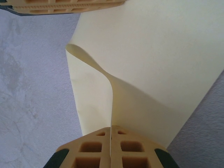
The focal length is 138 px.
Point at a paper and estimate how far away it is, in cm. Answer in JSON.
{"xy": [157, 52], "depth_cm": 7.9}
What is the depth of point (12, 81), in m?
0.169
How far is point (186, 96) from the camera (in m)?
0.072
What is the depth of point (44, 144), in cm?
14.1
